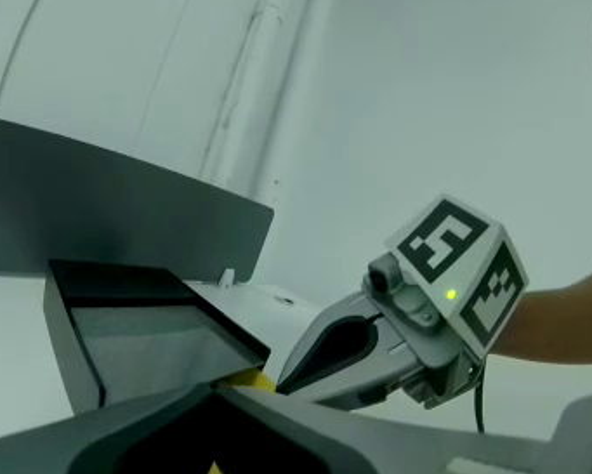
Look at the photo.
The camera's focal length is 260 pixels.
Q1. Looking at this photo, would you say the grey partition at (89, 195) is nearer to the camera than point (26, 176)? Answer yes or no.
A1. No

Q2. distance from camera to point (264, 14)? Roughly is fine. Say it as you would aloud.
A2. Six hundred twenty millimetres

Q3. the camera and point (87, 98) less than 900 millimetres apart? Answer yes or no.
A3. Yes

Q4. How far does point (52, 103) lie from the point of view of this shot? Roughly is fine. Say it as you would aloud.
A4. Three hundred twenty-five millimetres

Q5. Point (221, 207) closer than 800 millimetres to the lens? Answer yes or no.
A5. Yes

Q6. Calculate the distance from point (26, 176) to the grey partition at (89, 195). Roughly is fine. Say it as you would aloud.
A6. One hundred seven millimetres

